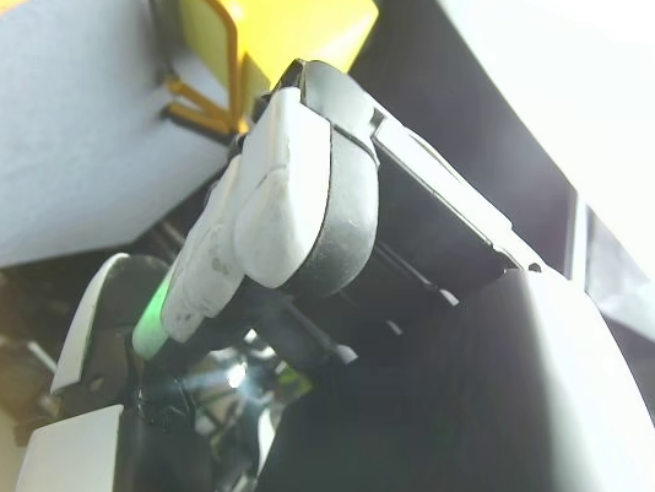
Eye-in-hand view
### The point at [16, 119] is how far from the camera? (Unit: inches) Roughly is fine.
12 inches

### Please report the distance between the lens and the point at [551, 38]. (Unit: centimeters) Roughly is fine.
39 centimeters

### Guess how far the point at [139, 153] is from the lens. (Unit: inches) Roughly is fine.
20 inches

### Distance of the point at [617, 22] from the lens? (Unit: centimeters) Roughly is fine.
33 centimeters

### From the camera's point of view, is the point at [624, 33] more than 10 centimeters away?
yes

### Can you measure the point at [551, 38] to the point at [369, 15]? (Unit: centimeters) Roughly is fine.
21 centimeters

